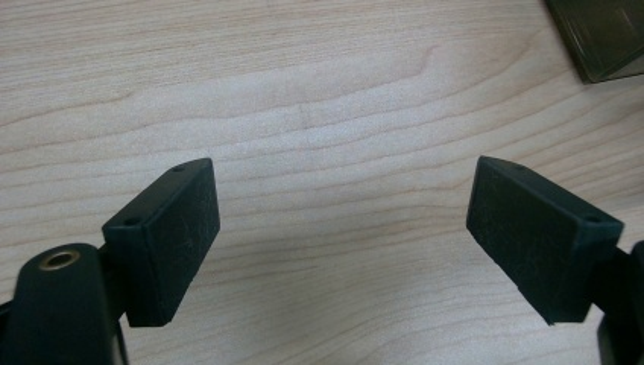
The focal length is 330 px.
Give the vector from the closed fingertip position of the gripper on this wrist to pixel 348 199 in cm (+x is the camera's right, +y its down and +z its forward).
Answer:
(0.6, 1.2, 2.6)

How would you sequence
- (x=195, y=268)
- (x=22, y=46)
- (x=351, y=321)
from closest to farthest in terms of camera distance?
(x=195, y=268)
(x=351, y=321)
(x=22, y=46)

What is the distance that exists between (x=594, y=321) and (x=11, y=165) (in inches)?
9.19

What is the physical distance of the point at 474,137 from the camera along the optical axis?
0.15 metres

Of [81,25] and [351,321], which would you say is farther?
[81,25]

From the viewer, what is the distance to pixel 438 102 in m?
0.15

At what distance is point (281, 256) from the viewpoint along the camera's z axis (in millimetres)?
126

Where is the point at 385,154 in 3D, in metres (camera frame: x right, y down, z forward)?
(0.027, -0.012, 0.140)

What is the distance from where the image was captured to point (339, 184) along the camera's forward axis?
135 mm

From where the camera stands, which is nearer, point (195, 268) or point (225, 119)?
point (195, 268)

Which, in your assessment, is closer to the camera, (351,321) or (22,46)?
(351,321)

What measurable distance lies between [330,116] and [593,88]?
128 mm

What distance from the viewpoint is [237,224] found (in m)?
0.13

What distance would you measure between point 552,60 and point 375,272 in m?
0.14

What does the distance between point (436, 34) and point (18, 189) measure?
190 millimetres

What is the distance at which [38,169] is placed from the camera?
128 mm

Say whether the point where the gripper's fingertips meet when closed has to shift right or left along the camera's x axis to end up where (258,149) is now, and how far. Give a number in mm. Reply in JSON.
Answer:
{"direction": "left", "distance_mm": 31}

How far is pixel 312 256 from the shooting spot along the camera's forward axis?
127mm

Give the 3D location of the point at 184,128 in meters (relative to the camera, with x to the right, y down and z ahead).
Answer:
(-0.057, -0.023, 0.137)

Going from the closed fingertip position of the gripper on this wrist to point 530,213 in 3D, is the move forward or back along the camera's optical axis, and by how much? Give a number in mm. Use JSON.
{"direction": "back", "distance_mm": 40}

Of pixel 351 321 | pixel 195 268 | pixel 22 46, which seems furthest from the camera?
pixel 22 46

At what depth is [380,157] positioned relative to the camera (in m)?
0.14

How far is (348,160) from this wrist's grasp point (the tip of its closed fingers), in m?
0.03

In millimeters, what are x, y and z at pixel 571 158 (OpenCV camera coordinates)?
(112, -11, 146)

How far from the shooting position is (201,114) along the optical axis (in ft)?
0.46

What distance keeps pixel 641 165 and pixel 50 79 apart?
0.26 m

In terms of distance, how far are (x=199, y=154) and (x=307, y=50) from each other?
0.221 feet
